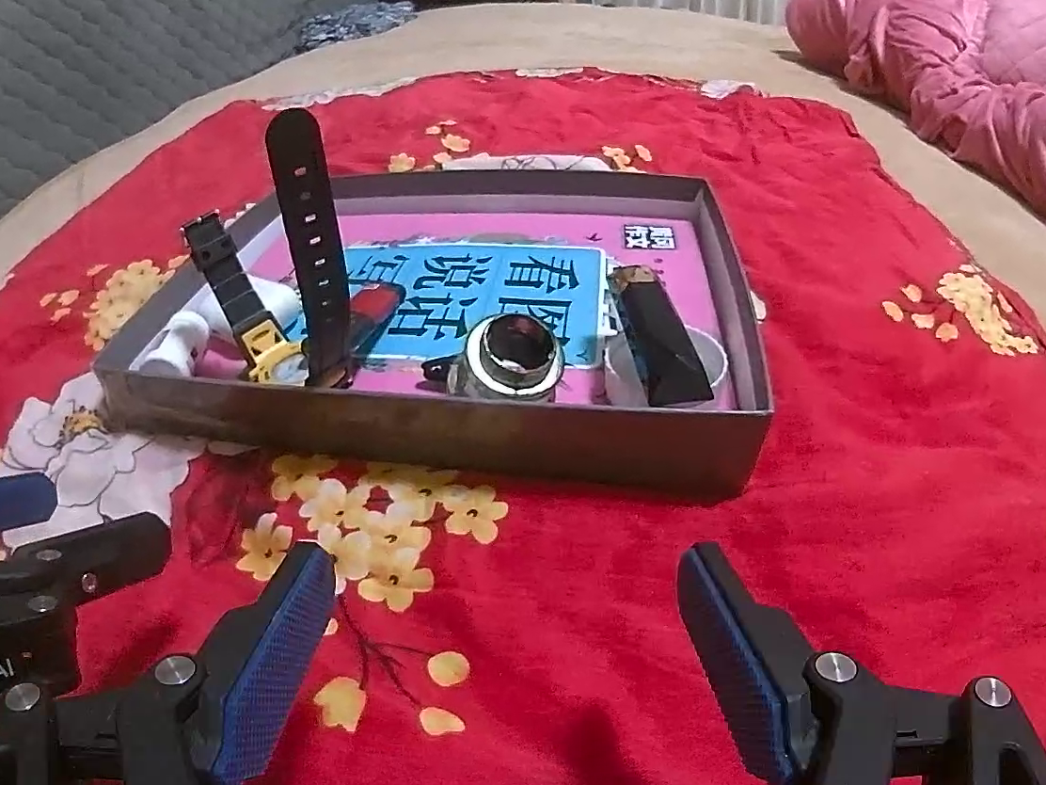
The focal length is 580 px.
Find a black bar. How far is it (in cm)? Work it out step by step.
Pixel: (658, 341)
Opposite edges: (629, 346), (685, 326)
Size in pixels = sqrt((685 - 629)^2 + (346 - 326)^2) = 59 px
Physical size ≈ 2.2 cm
Depth = focal length * physical size / size in pixels = 580 * 2.2 / 59 = 21.6 cm
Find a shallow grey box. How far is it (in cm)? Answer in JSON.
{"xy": [447, 425], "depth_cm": 20.6}
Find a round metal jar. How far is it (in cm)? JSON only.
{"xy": [513, 360], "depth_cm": 20.6}
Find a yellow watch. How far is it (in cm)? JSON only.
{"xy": [268, 341], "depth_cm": 25.0}
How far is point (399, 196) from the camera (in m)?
0.390
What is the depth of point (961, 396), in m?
0.233
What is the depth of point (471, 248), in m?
0.345
